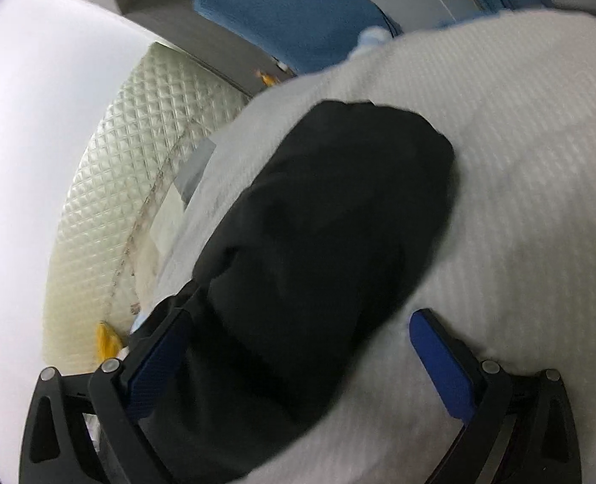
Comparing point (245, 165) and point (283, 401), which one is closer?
point (283, 401)

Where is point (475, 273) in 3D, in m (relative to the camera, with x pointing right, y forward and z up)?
(0.079, 0.096, -0.014)

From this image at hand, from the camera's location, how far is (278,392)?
106 millimetres

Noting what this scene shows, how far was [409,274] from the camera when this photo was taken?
0.118 m

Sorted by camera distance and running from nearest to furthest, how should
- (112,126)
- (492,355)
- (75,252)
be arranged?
(492,355) < (112,126) < (75,252)

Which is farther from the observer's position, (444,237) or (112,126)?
(112,126)

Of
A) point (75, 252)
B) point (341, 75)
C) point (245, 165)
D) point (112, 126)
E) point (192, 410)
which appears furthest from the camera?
point (75, 252)

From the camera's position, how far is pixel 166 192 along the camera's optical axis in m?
0.852

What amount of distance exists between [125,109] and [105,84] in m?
0.204

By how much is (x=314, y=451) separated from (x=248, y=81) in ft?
3.419

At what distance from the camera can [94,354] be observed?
926mm

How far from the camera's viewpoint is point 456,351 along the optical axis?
0.242 feet

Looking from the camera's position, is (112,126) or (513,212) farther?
(112,126)

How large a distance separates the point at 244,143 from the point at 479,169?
1.349ft

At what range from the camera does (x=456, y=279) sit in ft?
0.335

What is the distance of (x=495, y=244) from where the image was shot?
0.305 ft

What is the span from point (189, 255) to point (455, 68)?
452 mm

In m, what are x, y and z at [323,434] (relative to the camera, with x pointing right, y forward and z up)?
(0.013, 0.111, -0.102)

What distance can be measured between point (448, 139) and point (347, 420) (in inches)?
6.76

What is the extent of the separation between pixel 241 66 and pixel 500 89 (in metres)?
0.958

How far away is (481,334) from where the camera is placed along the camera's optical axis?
0.269ft

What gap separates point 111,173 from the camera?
0.751 meters

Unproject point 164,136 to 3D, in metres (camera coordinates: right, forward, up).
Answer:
(-0.472, 0.779, 0.369)
